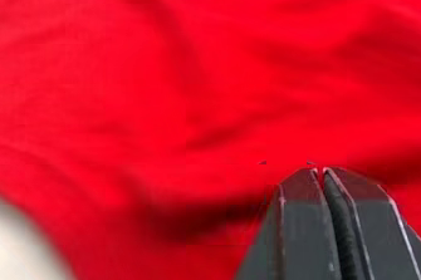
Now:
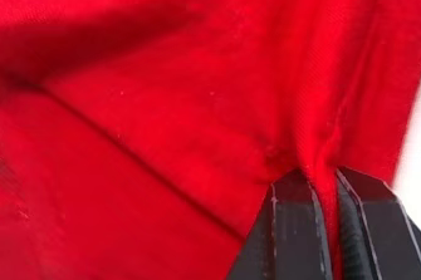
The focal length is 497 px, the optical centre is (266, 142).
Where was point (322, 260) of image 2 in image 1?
on the gripper
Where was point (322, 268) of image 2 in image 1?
on the gripper
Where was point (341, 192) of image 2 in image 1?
on the gripper
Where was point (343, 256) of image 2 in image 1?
on the gripper
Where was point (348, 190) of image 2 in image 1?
on the gripper
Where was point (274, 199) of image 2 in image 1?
on the gripper
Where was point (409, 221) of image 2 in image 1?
on the gripper
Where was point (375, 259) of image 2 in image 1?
on the gripper
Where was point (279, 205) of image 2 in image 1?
on the gripper
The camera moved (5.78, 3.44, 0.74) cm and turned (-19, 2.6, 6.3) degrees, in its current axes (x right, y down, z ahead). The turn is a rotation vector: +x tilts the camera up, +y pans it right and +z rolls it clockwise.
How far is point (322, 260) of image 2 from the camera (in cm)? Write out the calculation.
Match in image 1: it moves with the camera, so can't triangulate
Depth by eye ≈ 6.6 cm
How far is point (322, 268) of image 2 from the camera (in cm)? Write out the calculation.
Match in image 1: it moves with the camera, so can't triangulate
Depth by eye ≈ 6.5 cm
